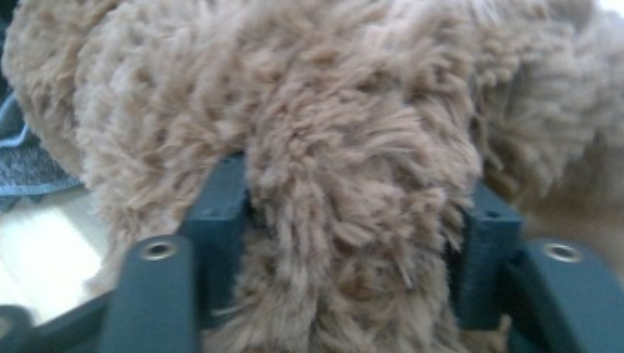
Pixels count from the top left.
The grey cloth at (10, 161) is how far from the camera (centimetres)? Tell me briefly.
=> Around 23.3 centimeters.
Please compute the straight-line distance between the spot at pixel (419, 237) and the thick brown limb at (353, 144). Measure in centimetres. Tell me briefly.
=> Approximately 2.2 centimeters.
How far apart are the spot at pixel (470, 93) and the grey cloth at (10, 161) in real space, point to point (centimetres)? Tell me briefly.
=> Close to 26.3 centimeters.
